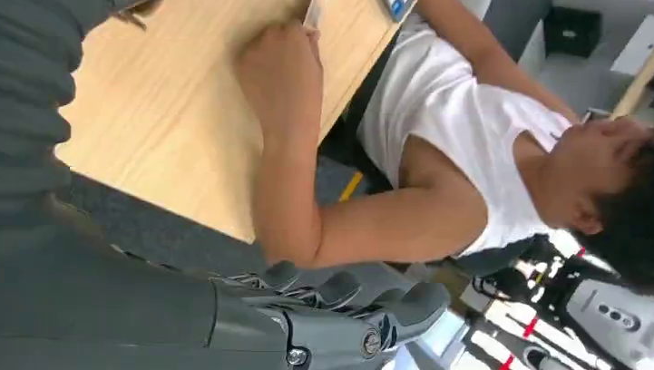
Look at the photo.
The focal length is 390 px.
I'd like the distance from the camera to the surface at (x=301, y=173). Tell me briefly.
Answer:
Looks like 481 millimetres.
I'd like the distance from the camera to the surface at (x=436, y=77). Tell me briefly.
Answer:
Looks like 735 millimetres.
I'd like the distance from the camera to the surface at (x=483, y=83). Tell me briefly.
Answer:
Looks like 761 millimetres.
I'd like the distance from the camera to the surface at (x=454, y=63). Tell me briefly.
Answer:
Looks like 764 millimetres.
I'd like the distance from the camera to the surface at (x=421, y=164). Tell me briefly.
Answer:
Looks like 659 millimetres.
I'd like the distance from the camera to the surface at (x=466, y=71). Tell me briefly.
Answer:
Looks like 764 millimetres.
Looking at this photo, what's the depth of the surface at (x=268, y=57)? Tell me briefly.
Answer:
Roughly 414 millimetres from the viewpoint.
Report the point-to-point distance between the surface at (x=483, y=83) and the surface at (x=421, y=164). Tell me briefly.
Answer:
Somewhere around 239 millimetres.
